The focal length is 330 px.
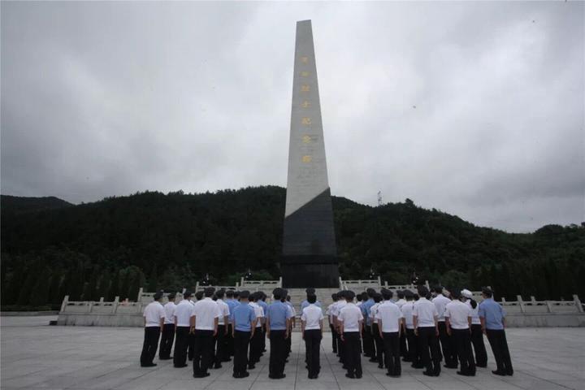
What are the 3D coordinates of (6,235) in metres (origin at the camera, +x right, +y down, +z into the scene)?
(-37.43, 5.27, 43.09)

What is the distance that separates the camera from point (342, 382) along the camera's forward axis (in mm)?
3869

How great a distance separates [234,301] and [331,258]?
8953mm

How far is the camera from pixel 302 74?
16.0 metres

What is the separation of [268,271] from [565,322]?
110 feet

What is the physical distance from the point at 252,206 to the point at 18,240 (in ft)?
105

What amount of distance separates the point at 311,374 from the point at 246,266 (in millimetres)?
39018

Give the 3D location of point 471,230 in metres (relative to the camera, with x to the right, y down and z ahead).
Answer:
(23.26, 4.59, 42.69)

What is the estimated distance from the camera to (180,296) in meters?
13.4

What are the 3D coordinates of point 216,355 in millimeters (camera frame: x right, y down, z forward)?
(-1096, 2314, 4742)

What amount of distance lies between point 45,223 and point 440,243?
53177 millimetres

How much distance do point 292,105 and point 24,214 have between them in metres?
57.0

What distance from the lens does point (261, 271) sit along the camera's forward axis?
37344 millimetres

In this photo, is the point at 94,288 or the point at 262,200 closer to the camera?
the point at 94,288

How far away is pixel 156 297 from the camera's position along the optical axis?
16.0 ft

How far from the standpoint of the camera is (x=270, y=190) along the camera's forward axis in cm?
6325

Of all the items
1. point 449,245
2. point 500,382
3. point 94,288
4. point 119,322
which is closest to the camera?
point 500,382

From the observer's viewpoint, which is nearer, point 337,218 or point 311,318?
point 311,318

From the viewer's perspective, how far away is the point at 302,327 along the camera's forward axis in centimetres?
428

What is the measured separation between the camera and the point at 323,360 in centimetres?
527

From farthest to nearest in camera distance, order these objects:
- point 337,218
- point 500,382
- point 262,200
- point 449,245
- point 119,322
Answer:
point 262,200 → point 337,218 → point 449,245 → point 119,322 → point 500,382

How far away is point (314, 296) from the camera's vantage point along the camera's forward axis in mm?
4445

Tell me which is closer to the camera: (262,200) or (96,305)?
(96,305)
